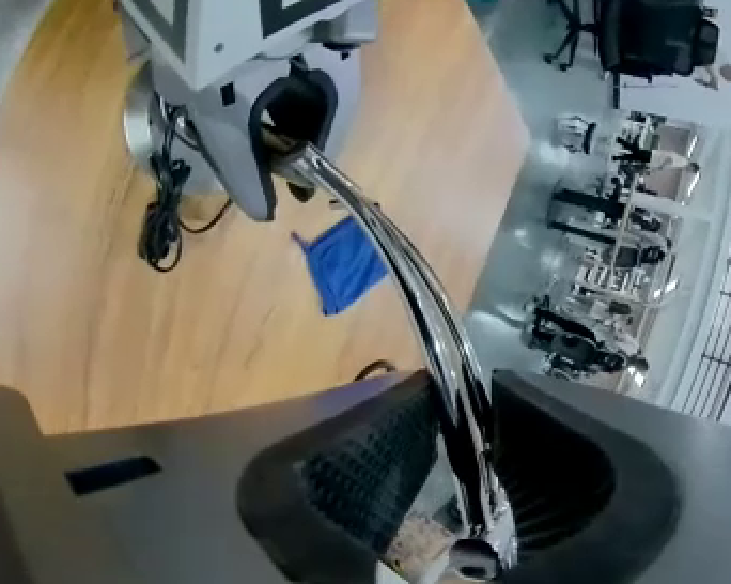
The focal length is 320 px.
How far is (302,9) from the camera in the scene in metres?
0.086

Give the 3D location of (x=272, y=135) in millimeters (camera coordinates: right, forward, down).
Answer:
(-55, 170, -83)

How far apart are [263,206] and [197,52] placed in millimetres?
121

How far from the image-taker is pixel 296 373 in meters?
0.583

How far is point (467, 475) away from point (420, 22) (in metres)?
0.598

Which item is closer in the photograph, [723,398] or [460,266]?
[460,266]

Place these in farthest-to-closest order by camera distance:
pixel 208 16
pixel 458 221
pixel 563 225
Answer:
pixel 563 225 → pixel 458 221 → pixel 208 16

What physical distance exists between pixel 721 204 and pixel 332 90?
19.319 feet

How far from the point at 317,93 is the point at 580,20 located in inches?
99.11

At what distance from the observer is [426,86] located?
0.497 metres

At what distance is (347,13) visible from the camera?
0.338ft

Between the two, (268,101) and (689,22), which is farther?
(689,22)

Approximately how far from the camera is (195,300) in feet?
1.360

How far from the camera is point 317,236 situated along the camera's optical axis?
1.613 feet

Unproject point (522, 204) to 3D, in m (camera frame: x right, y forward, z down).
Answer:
(1.227, 2.270, -0.677)

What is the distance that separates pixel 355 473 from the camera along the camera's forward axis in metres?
0.085

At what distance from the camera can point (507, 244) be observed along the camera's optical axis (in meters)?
2.365

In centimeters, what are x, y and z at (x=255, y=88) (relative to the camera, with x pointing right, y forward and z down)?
(-5.6, 13.4, -8.9)

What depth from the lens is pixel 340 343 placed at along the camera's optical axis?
0.627m

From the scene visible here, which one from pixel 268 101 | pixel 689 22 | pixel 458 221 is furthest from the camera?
pixel 689 22

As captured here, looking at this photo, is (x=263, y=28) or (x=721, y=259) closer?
(x=263, y=28)

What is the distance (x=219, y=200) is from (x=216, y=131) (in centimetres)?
25.2

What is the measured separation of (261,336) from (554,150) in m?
2.840
